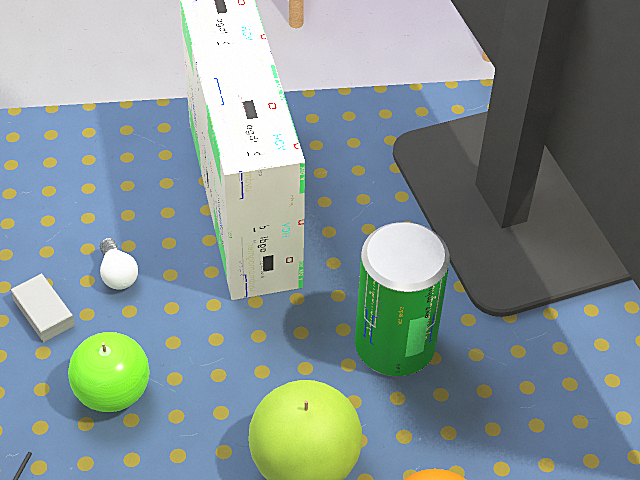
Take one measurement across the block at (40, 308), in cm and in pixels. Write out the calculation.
Actual span ~ 3.2 cm
Edges: (26, 318), (58, 296)
Span in pixels = sqrt((58 - 26)**2 + (318 - 296)**2) = 39 px
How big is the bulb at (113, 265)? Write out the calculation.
Actual span ~ 3.5 cm
Edges: (103, 255), (132, 283)
Span in pixels = sqrt((132 - 103)**2 + (283 - 255)**2) = 40 px
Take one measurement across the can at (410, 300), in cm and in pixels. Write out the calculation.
Actual span ~ 6.5 cm
Edges: (358, 292), (442, 305)
Span in pixels = sqrt((442 - 358)**2 + (305 - 292)**2) = 85 px
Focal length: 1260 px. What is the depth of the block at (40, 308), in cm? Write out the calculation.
Distance = focal length * actual span / span in pixels = 1260 * 3.2 / 39 = 103.4 cm
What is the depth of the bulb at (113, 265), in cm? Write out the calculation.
Distance = focal length * actual span / span in pixels = 1260 * 3.5 / 40 = 110.2 cm
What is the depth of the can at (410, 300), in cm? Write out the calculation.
Distance = focal length * actual span / span in pixels = 1260 * 6.5 / 85 = 96.4 cm
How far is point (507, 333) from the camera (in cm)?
103.9
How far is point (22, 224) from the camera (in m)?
1.103
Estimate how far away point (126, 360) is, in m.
0.952
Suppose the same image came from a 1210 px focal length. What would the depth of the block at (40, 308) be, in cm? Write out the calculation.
Distance = focal length * actual span / span in pixels = 1210 * 3.2 / 39 = 99.3 cm
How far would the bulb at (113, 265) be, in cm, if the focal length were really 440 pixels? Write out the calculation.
Distance = focal length * actual span / span in pixels = 440 * 3.5 / 40 = 38.5 cm
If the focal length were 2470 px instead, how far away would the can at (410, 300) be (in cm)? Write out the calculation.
Distance = focal length * actual span / span in pixels = 2470 * 6.5 / 85 = 188.9 cm
